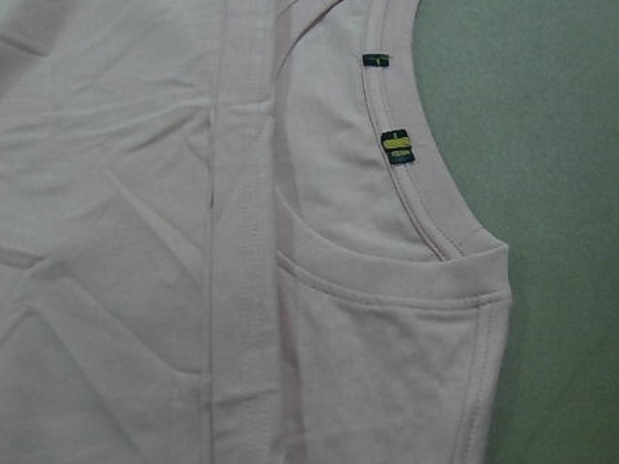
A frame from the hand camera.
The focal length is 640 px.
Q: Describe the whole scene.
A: A light pink garment fills the left and middle of the view, with creases and folds in its fabric. Its curved opening is at the upper right, where two small dark labels with yellow on them are attached inside the band. A plain green surface shows along the right side.
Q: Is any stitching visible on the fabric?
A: Yes, along the seams.
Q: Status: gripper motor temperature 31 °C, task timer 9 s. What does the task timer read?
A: The task timer reads 9 s.
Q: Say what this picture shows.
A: A pale pink garment with a stitched neck opening and small dark labels lies on a green surface.
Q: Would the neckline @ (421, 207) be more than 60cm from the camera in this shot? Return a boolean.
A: False
